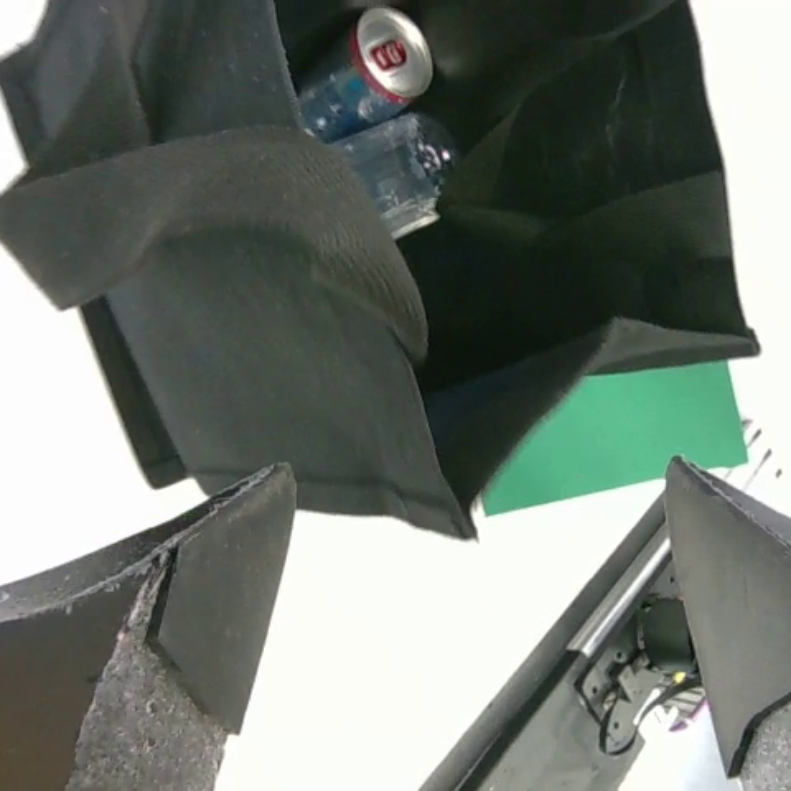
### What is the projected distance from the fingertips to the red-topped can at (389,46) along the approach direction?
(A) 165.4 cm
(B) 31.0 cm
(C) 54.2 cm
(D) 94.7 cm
B

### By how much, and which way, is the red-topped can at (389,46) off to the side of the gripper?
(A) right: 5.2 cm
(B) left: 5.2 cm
B

